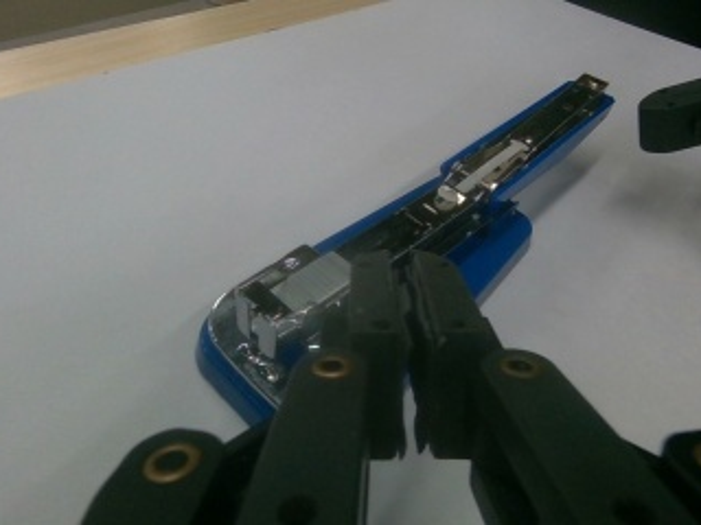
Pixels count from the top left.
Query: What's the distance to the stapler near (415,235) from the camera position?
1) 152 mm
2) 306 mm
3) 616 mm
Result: 1)
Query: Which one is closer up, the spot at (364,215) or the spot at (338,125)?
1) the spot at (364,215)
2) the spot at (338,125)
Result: 1)
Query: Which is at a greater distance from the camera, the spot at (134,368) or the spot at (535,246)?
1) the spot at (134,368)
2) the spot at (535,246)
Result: 2)
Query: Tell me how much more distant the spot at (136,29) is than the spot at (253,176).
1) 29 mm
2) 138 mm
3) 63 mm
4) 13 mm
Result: 2)
